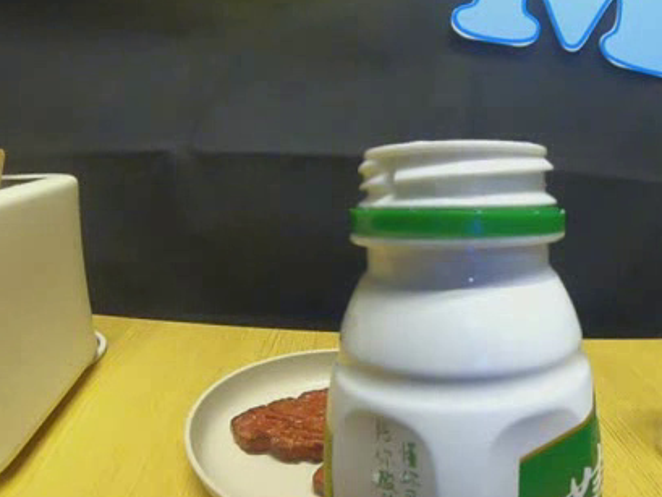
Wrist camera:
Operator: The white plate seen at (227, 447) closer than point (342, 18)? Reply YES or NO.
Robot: YES
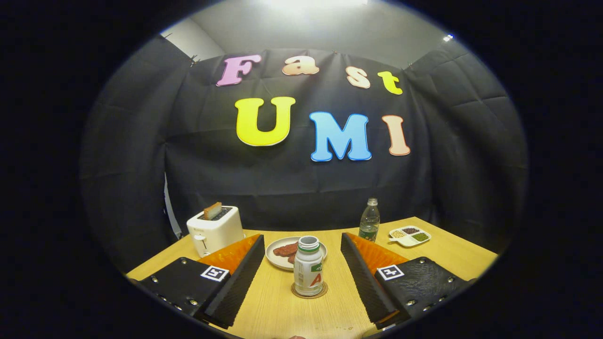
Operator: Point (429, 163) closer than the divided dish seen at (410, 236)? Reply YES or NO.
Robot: NO
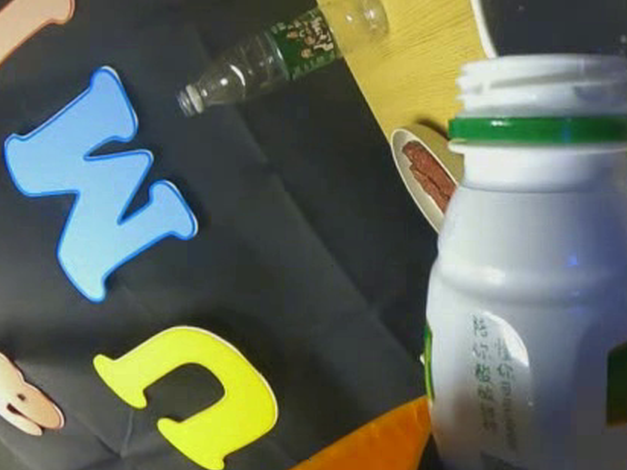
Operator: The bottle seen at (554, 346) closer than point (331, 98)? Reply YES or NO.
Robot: YES
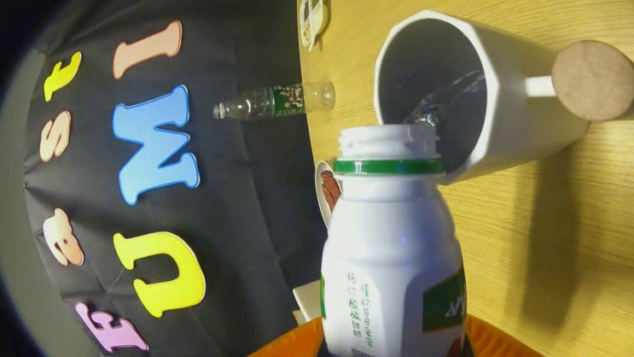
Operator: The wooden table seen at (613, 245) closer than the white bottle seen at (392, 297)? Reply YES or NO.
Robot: NO
